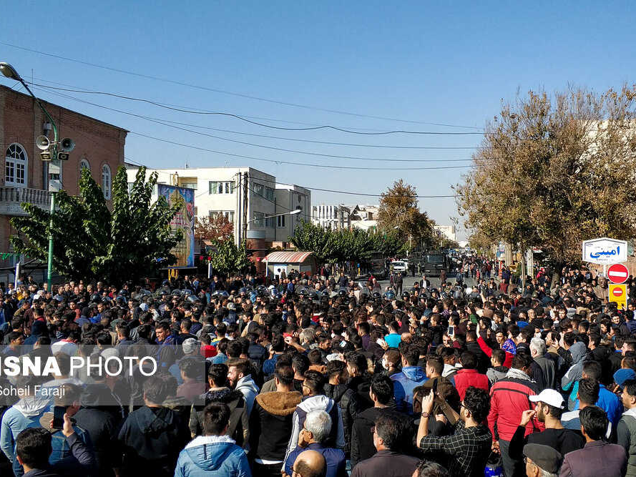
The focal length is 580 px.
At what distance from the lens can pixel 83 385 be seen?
193 inches

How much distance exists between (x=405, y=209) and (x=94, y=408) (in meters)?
67.4

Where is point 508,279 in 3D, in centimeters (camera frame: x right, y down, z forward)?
(1013, 217, 3096)

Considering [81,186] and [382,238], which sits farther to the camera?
[382,238]

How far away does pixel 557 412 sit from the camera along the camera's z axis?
15.8 ft

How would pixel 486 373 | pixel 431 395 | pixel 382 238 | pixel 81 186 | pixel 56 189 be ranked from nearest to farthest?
pixel 431 395 < pixel 486 373 < pixel 56 189 < pixel 81 186 < pixel 382 238

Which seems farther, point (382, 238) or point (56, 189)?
point (382, 238)

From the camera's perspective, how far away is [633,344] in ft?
25.7

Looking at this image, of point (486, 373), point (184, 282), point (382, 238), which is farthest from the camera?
point (382, 238)

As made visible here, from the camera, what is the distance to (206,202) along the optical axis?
183 feet

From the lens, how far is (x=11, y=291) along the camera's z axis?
57.1ft

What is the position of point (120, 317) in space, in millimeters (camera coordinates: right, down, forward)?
(-3796, 1527, 11118)

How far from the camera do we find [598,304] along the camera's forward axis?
1429 cm

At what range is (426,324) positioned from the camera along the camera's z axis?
11.0 metres

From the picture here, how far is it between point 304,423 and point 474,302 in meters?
9.95

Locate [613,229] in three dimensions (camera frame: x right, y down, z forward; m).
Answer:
(12.50, -0.36, 24.63)

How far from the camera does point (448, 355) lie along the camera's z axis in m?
7.28

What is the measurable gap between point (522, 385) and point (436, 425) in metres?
1.36

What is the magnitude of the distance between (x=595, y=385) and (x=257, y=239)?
40529mm

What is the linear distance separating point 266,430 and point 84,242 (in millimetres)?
16284

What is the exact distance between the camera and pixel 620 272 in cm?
1404

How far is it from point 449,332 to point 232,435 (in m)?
6.09

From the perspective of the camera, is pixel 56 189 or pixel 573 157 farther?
pixel 573 157
